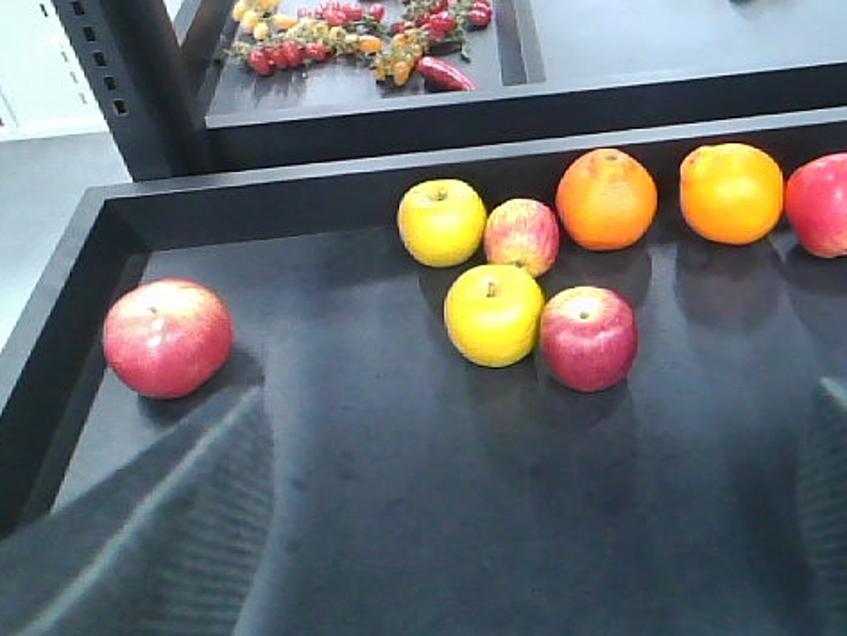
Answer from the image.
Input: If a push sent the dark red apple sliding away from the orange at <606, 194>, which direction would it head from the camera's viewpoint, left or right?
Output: left
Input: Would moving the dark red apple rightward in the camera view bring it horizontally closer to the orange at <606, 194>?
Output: yes
